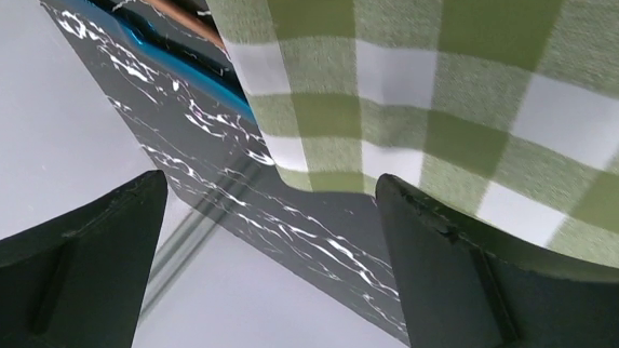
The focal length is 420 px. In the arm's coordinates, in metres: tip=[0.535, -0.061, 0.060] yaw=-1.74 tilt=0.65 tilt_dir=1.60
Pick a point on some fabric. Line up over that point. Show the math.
Fabric: pixel (418, 16)
Going straight down, the gripper lands at: (321, 123)
Offset right in the picture ~ 0.019 m
Offset up in the picture ~ 0.058 m
Picture right, in the arm's axes = (cos(yaw), sin(yaw)) = (cos(-1.74), sin(-1.74)) = (-0.168, -0.986)
Picture up, in the arm's axes = (-sin(yaw), cos(yaw)) = (0.986, -0.168)
Move = offset right * picture right + offset up * picture up = 0.019 * (-0.168, -0.986) + 0.058 * (0.986, -0.168) = (0.054, -0.028) m
Goal = tip + move = (0.535, -0.061) + (0.054, -0.028) = (0.589, -0.089) m
Distance to move = sqrt(0.054**2 + (-0.028)**2) = 0.061 m
Already lined up (within 0.02 m)? 0.061 >= 0.02, so no
